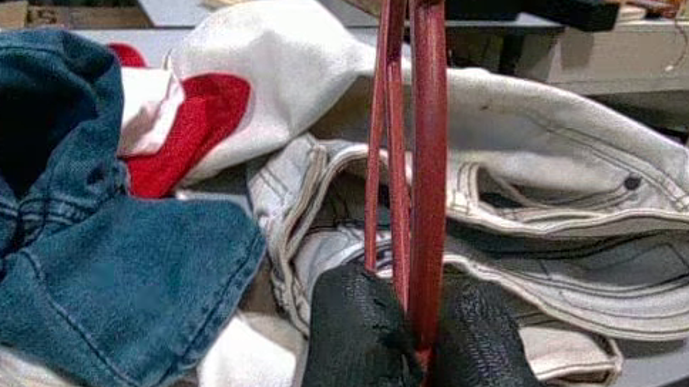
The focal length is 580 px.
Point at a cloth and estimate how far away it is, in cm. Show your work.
Pixel: (116, 288)
Endpoints: (11, 345), (120, 85)
Span in pixels = √((120 - 11)² + (345 - 85)²) = 282 px
True span ≈ 11.4 cm
Depth = focal length · true span / span in pixels = 580 · 11.4 / 282 = 23.4 cm
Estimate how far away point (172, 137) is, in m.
0.361
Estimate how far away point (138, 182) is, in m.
0.339
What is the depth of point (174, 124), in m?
0.370
